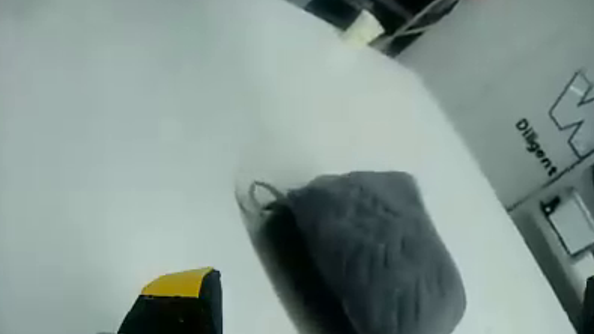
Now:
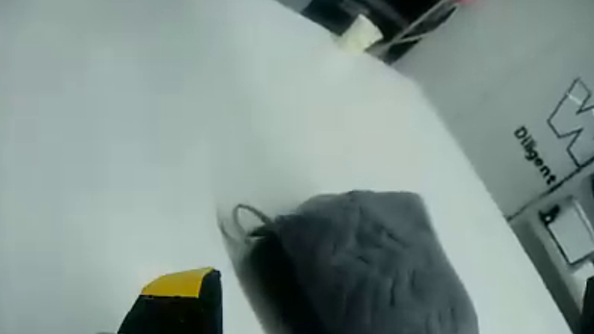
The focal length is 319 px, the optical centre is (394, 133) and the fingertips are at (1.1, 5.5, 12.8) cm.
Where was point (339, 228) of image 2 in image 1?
[338, 202]
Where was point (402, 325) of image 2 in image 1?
[394, 284]
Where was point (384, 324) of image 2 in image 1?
[378, 282]
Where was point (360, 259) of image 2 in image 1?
[357, 227]
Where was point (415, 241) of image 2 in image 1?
[407, 213]
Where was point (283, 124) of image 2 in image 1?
[291, 113]
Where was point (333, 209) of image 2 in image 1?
[335, 187]
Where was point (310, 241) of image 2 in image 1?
[313, 213]
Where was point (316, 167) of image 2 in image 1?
[320, 151]
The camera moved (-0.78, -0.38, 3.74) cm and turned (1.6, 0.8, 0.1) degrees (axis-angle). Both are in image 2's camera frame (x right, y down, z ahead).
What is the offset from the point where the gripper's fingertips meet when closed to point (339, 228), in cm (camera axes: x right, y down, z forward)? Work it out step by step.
Match in image 1: (338, 202)
Lens distortion: too large to triangulate
Depth by eye ≈ 19.6 cm
Right of the camera ≈ -3.6 cm
Down from the camera ≈ 6.1 cm
From the fingertips = (right, down, depth) − fingertips = (-3.6, 6.1, 19.6) − (1.1, 5.5, 12.8) = (-4.7, 0.6, 6.8) cm
Is that point where the fingertips would close? no
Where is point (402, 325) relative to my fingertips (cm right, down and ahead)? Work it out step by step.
Match in image 1: (394, 284)
Lens distortion: too large to triangulate
Depth by eye ≈ 17.8 cm
Right of the camera ≈ 0.5 cm
Down from the camera ≈ 12.3 cm
From the fingertips = (right, down, depth) − fingertips = (0.5, 12.3, 17.8) − (1.1, 5.5, 12.8) = (-0.6, 6.8, 5.0) cm
Is that point where the fingertips would close? no
